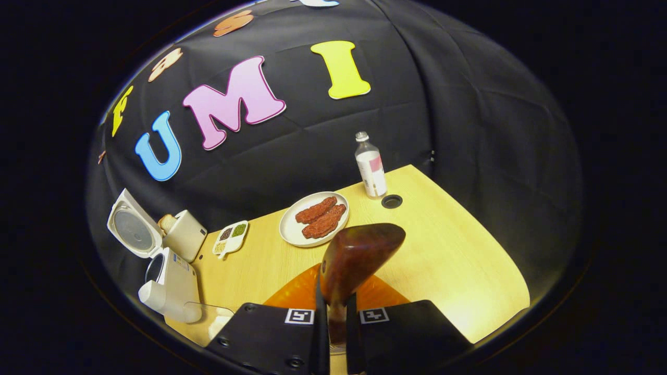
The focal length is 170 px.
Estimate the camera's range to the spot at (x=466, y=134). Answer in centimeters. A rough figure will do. Around 47 centimeters.
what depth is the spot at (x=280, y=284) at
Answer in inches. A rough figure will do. Around 12 inches.
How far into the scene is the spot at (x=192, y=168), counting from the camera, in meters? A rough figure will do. Around 0.49 meters.
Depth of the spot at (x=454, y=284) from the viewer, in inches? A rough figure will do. Around 7 inches.
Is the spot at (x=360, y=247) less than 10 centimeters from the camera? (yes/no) Yes.
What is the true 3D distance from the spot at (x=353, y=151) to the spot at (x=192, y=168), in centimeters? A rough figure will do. Around 67 centimeters.
